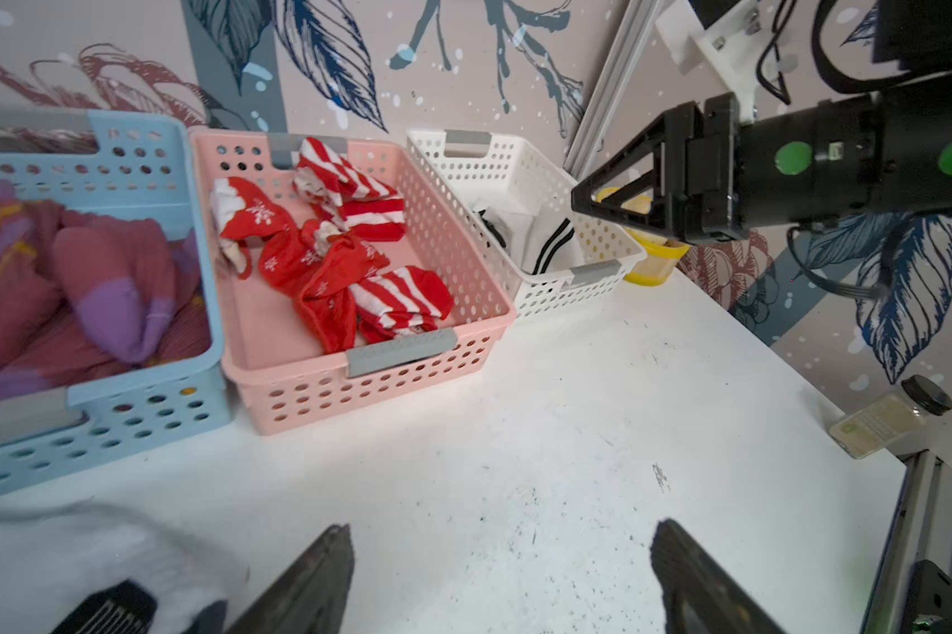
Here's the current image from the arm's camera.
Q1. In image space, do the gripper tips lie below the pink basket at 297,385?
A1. yes

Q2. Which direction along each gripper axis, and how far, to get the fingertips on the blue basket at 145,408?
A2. left: 20.4 cm, down: 5.0 cm, forward: 11.1 cm

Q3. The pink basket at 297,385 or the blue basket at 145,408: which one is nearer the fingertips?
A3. the pink basket

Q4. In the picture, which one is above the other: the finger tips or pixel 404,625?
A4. the finger tips

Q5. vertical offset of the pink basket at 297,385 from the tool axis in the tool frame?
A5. down: 5.5 cm

